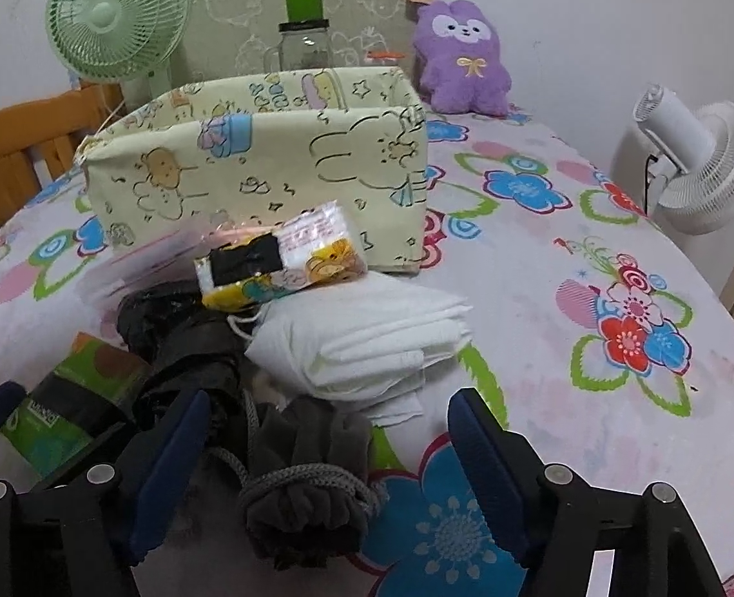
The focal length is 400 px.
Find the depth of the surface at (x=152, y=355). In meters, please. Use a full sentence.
In this image, the depth of the surface at (x=152, y=355) is roughly 0.151 m.

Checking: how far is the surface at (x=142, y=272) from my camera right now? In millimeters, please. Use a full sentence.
Seen from the camera, the surface at (x=142, y=272) lies at a depth of 172 mm.

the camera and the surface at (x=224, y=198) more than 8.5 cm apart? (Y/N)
Y

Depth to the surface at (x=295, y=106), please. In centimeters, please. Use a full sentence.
The depth of the surface at (x=295, y=106) is 29.6 cm.

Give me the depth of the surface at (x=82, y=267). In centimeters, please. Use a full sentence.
The surface at (x=82, y=267) sits 25.1 cm from the camera.

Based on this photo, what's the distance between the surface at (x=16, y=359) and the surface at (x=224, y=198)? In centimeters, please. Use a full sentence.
The actual distance between the surface at (x=16, y=359) and the surface at (x=224, y=198) is close to 17.5 cm.

